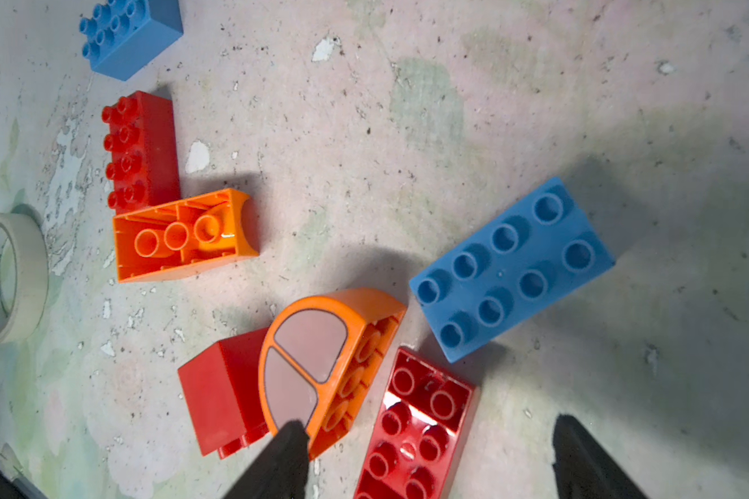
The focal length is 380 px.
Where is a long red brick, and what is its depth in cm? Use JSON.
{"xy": [141, 152], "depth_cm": 21.7}
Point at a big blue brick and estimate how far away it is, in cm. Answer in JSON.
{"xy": [510, 264], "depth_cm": 12.6}
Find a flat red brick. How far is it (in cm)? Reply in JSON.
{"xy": [401, 487], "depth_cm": 14.2}
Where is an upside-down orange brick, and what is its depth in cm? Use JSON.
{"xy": [182, 235], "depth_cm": 19.6}
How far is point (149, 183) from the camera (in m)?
0.21
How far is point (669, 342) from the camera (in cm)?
12.3
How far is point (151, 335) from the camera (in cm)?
23.7
